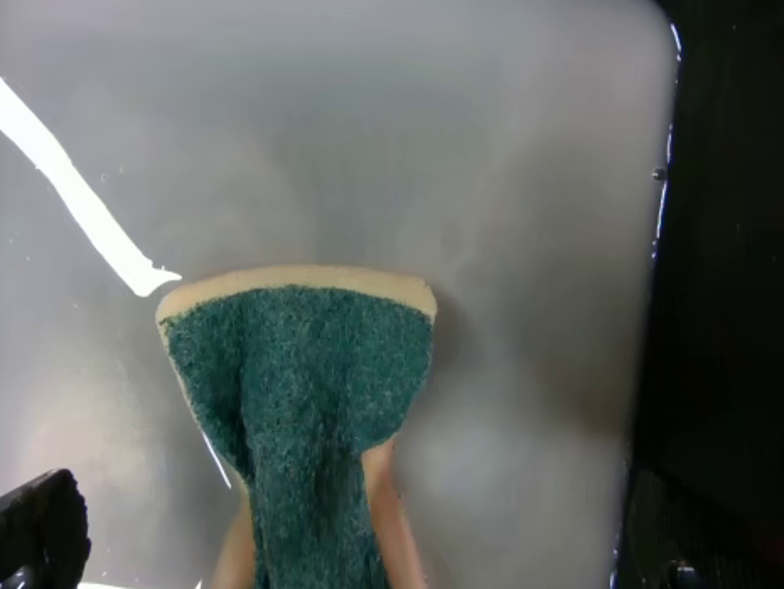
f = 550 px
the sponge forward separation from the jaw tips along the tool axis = 1.8 centimetres.
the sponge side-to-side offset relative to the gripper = Left 1.0 centimetres.
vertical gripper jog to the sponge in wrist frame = Up 2.2 centimetres.
